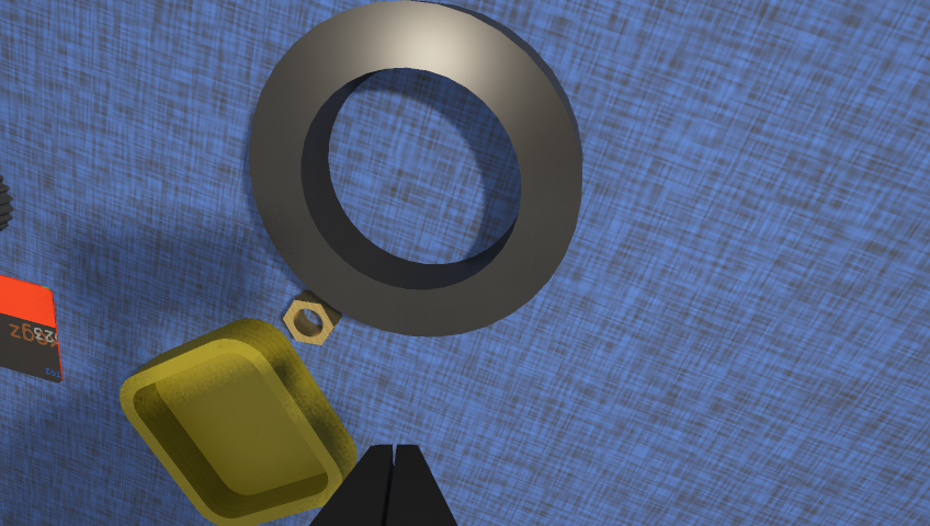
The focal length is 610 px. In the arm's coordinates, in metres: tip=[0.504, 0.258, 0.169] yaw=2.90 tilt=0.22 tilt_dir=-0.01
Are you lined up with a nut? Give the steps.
Nut: at (307, 327)
Where the gripper would land: (493, 232)
Error right in the image: about -0.078 m
Error up in the image: about -0.047 m
Image right, in the arm's axes = (cos(yaw), sin(yaw)) = (cos(2.90), sin(2.90)) = (-0.971, 0.239)
Image up, in the arm's axes = (-sin(yaw), cos(yaw)) = (-0.239, -0.971)
Move = error right * image right + error up * image up = -0.078 * (-0.971, 0.239) + (-0.047) * (-0.239, -0.971) = (0.087, 0.027) m
New position = tip + move = (0.504, 0.258) + (0.087, 0.027) = (0.591, 0.285) m
Distance to move = sqrt(0.087^2 + 0.027^2) = 0.091 m
Lined up (within 0.02 m)? 0.091 >= 0.02, so no
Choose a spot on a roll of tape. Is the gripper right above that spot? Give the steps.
Roll of tape: at (316, 207)
Where the gripper would land: (493, 232)
Error right in the image: about -0.063 m
Error up in the image: about 0.011 m
Image right, in the arm's axes = (cos(yaw), sin(yaw)) = (cos(2.90), sin(2.90)) = (-0.971, 0.239)
Image up, in the arm's axes = (-sin(yaw), cos(yaw)) = (-0.239, -0.971)
Move = error right * image right + error up * image up = -0.063 * (-0.971, 0.239) + 0.011 * (-0.239, -0.971) = (0.059, -0.026) m
New position = tip + move = (0.504, 0.258) + (0.059, -0.026) = (0.563, 0.232) m
Distance to move = sqrt(0.059^2 + (-0.026)^2) = 0.064 m
Lined up (within 0.02 m)? 0.064 >= 0.02, so no
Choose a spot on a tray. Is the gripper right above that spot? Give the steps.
Tray: at (240, 425)
Where the gripper would land: (493, 232)
Error right in the image: about -0.117 m
Error up in the image: about -0.105 m
Image right, in the arm's axes = (cos(yaw), sin(yaw)) = (cos(2.90), sin(2.90)) = (-0.971, 0.239)
Image up, in the arm's axes = (-sin(yaw), cos(yaw)) = (-0.239, -0.971)
Move = error right * image right + error up * image up = -0.117 * (-0.971, 0.239) + (-0.105) * (-0.239, -0.971) = (0.139, 0.074) m
New position = tip + move = (0.504, 0.258) + (0.139, 0.074) = (0.643, 0.332) m
Distance to move = sqrt(0.139^2 + 0.074^2) = 0.157 m
Lined up (within 0.02 m)? 0.157 >= 0.02, so no
